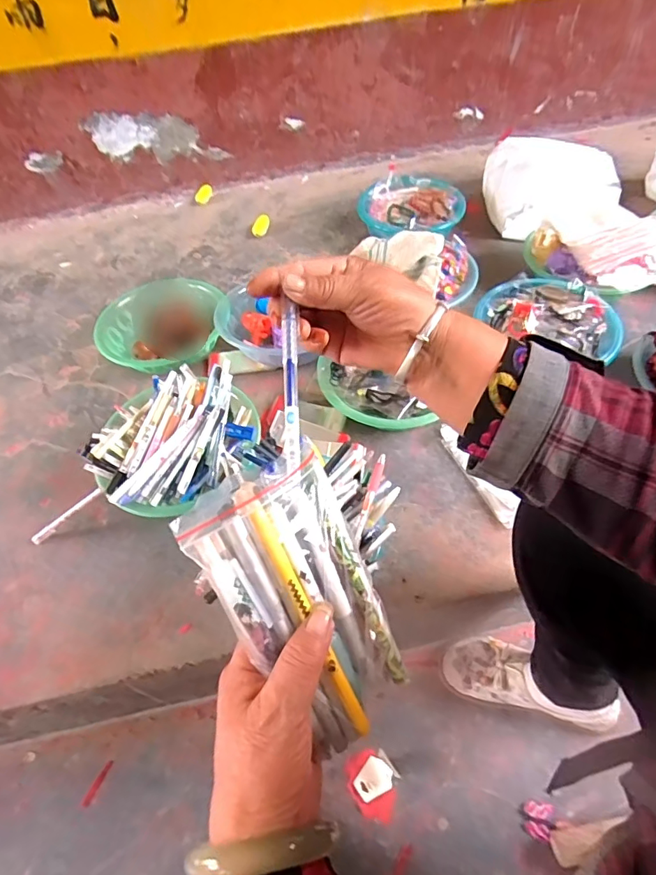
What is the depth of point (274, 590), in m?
0.273
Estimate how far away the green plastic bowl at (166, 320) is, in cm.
89.5
